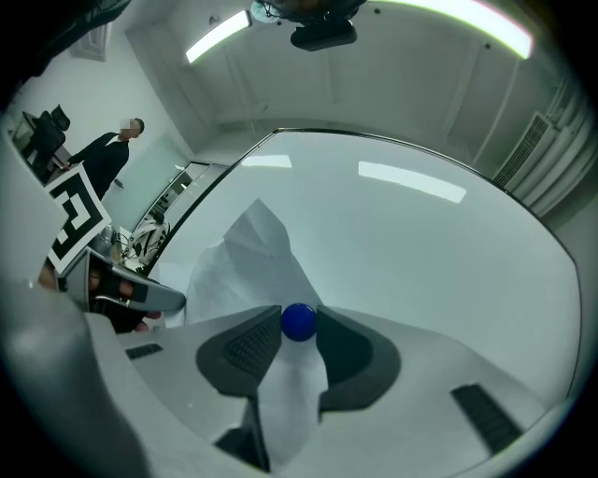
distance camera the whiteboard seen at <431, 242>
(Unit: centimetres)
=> 12.9
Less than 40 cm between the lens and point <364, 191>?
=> Yes.
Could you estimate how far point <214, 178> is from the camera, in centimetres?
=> 184.5
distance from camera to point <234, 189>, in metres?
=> 0.247
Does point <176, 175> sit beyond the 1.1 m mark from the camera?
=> Yes.
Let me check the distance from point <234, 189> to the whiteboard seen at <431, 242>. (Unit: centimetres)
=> 31.8
